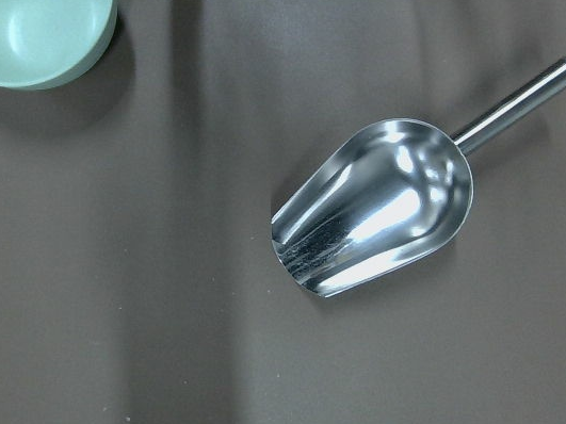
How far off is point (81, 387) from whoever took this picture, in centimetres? 37.2 centimetres
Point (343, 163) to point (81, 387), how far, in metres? 0.259 metres
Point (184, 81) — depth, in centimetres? 38.5 centimetres
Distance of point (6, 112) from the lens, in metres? 0.387 metres
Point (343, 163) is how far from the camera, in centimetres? 34.9 centimetres
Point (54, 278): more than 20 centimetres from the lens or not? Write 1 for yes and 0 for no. 1
